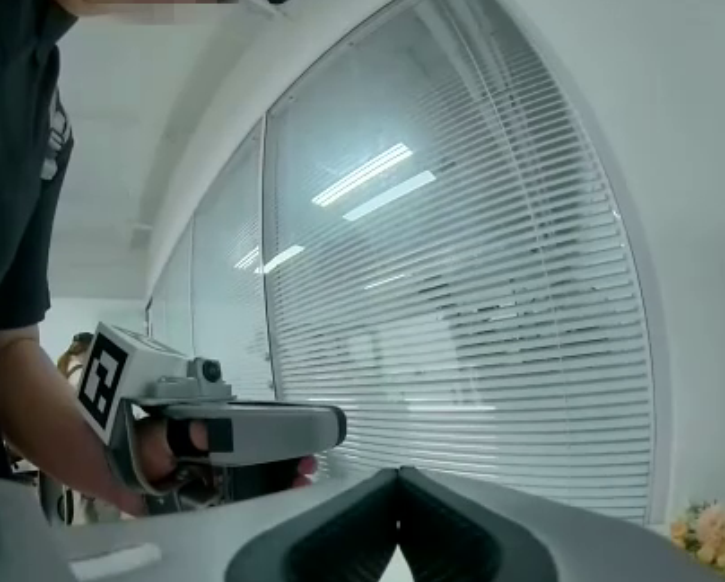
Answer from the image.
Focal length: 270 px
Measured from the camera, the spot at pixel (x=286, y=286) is 100 centimeters away.
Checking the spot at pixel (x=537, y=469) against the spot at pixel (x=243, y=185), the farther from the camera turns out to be the spot at pixel (x=243, y=185).
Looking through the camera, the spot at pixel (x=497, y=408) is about 46 centimeters away.
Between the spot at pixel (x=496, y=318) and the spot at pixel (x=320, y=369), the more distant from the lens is the spot at pixel (x=320, y=369).
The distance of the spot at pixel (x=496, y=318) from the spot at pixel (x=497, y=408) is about 18 centimeters.
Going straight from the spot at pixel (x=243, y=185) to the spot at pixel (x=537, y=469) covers 167 centimeters.
